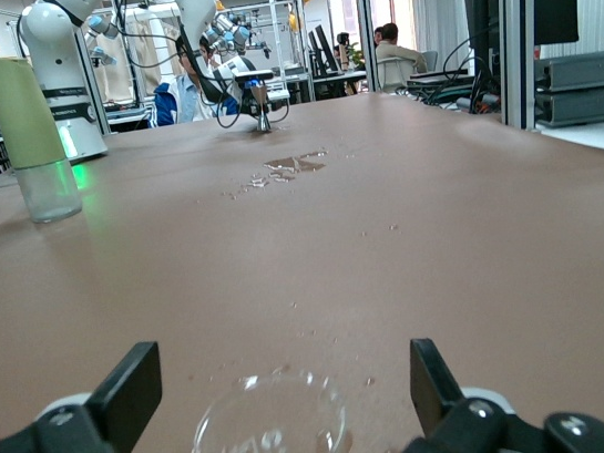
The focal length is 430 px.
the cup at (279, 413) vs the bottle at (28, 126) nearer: cup
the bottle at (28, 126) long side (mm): 232
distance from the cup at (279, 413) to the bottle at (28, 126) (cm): 57
